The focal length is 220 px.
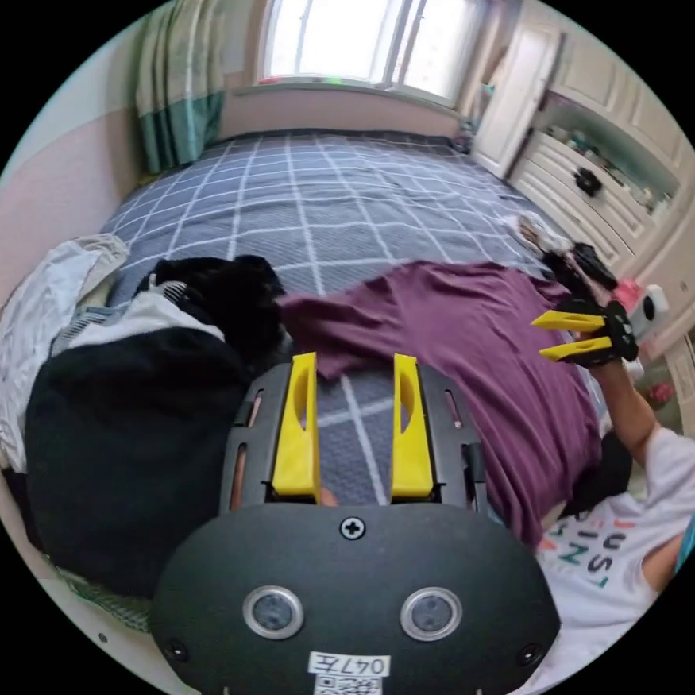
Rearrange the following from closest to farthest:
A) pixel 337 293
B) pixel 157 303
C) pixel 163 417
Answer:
1. pixel 163 417
2. pixel 157 303
3. pixel 337 293

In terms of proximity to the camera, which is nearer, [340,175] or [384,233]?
[384,233]

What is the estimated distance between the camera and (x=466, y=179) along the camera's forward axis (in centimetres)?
101.4

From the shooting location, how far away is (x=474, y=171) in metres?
1.143

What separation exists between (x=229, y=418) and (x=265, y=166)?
1065 millimetres

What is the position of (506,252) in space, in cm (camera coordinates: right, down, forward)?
(56.9, -35.1, 64.3)

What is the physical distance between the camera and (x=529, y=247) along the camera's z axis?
0.694 metres

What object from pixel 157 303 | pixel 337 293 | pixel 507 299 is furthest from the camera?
pixel 507 299

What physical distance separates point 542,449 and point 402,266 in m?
0.486

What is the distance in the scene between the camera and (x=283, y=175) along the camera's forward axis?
71.3cm

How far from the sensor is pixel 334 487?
26.4 cm

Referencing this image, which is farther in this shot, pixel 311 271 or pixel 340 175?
pixel 340 175

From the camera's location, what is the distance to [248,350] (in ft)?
1.049

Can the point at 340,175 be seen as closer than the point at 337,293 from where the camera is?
No

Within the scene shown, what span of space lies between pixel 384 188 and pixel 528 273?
2.035ft

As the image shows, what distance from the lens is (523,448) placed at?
1.033 ft

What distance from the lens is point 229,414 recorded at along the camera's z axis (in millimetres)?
222

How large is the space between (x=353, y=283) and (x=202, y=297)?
28.3 cm

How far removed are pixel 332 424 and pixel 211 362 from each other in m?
0.182

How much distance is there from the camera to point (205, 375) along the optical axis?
8.64 inches

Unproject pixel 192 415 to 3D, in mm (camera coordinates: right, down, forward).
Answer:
(-162, 68, 194)

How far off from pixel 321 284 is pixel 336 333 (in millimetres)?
135

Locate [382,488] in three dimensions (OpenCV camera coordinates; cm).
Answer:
(4.7, 19.6, 27.0)
